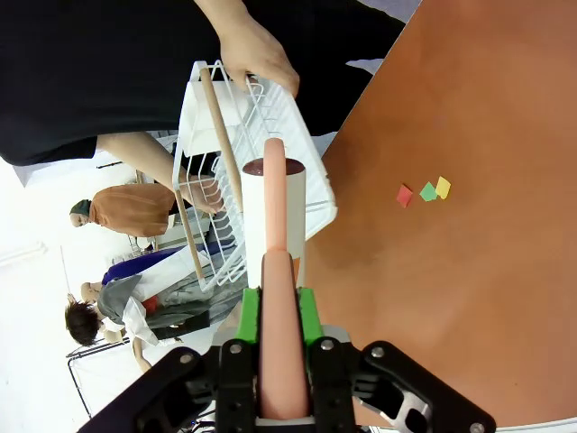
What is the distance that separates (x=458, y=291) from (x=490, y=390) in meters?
0.175

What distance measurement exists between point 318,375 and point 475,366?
46.2cm

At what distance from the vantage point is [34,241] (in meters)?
3.712

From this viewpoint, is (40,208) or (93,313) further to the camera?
(40,208)

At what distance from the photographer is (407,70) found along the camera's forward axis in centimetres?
42.1

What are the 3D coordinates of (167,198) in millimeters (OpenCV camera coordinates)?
(-1150, -236, 2942)

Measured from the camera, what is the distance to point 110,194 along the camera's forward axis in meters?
2.583

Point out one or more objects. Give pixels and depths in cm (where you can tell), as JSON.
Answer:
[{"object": "scraps", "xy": [432, 191], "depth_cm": 44.6}, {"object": "white roll", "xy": [254, 215]}]

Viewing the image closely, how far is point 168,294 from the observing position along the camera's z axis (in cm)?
167.7

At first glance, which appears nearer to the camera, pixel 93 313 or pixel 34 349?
pixel 93 313

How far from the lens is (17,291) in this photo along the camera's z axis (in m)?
3.352

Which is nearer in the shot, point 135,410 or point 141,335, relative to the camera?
point 135,410

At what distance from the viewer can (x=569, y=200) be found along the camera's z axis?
0.262m

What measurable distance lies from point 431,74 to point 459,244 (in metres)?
0.242

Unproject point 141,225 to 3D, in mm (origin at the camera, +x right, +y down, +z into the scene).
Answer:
(-1351, 19, 2803)

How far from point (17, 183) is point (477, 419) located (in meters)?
4.737

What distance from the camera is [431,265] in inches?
18.90

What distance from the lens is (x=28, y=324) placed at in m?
3.234
